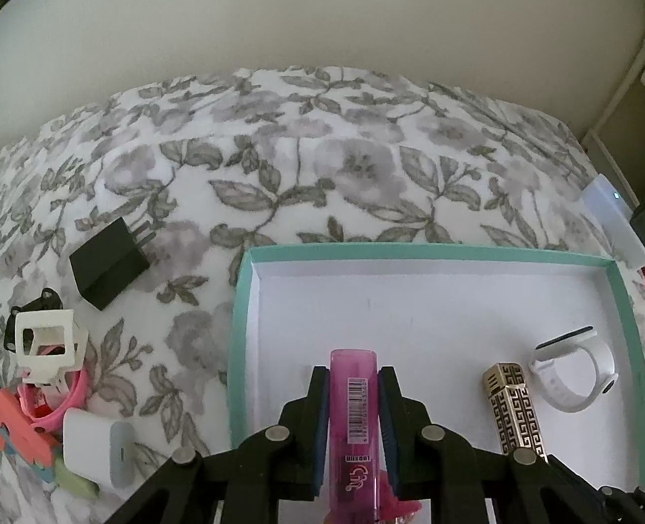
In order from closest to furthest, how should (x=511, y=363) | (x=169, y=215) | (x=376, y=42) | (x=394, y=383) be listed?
(x=394, y=383) → (x=511, y=363) → (x=169, y=215) → (x=376, y=42)

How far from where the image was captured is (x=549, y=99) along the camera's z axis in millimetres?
340

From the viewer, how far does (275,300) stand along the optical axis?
0.175 m

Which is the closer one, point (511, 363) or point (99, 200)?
point (511, 363)

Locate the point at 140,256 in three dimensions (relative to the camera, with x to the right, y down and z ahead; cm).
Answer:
(-12.1, -0.7, 17.6)

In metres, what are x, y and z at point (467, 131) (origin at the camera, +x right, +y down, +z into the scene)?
(0.148, -0.143, 0.275)

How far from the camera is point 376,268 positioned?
0.585 ft

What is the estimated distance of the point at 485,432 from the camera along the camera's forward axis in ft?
0.443

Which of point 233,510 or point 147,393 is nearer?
point 233,510

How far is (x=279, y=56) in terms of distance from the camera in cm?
34.6

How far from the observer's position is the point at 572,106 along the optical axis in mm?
335

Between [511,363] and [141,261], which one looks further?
[141,261]

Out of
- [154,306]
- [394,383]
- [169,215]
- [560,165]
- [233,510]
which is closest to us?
[233,510]

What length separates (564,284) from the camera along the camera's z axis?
18.5cm

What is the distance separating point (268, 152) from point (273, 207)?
0.054m

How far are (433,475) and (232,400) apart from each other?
0.311 feet

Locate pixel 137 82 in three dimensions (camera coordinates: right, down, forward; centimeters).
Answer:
(-29.4, -28.9, 35.0)

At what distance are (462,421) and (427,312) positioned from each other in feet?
0.224

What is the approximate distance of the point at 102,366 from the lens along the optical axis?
15.3 centimetres

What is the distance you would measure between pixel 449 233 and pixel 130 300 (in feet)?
0.751

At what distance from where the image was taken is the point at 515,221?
217 mm

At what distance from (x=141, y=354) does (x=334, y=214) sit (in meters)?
0.158

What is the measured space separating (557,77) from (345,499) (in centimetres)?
57.1
